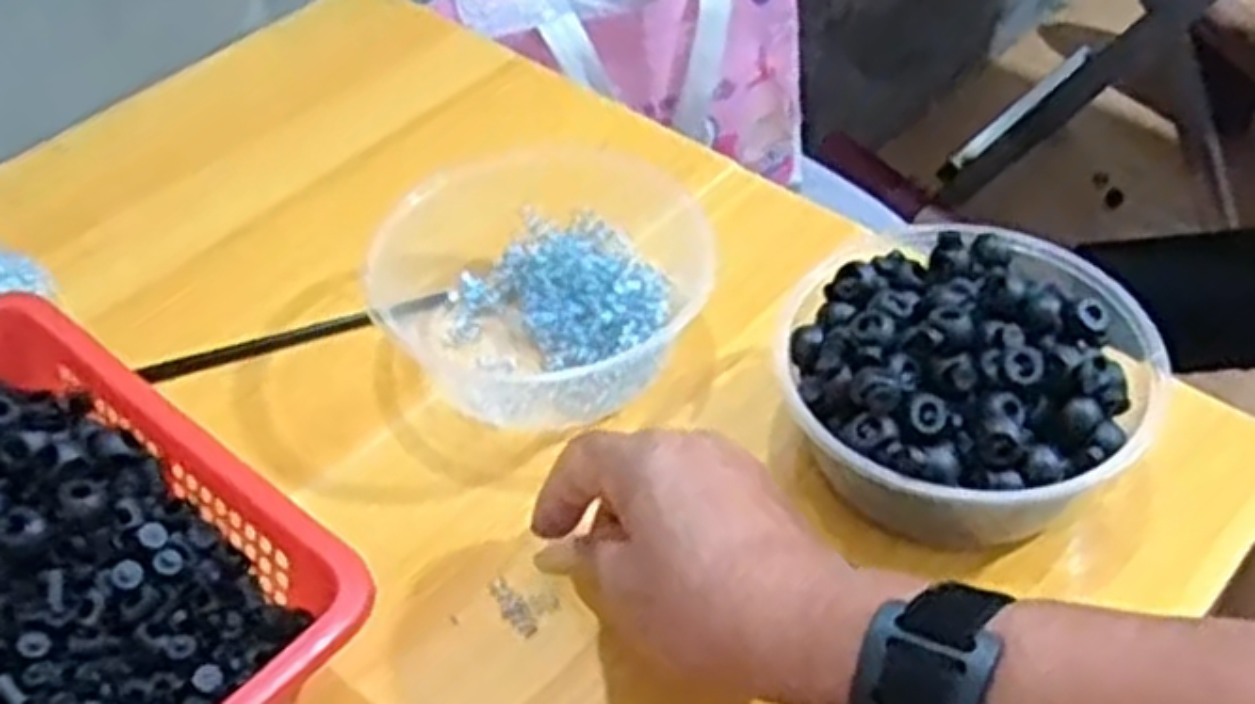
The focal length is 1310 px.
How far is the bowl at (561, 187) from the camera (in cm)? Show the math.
Edge pixels: (363, 287), (713, 287)
True size: about 15.5 cm
Apparent size = 713 - 363 = 350 px
Depth = focal length * true size / apparent size = 1310 * 15.5 / 350 = 58.0 cm
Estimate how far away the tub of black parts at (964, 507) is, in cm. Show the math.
Edge pixels: (777, 384), (1171, 384)
True size: about 15.4 cm
Apparent size = 1171 - 777 = 394 px
Depth = focal length * true size / apparent size = 1310 * 15.4 / 394 = 51.2 cm
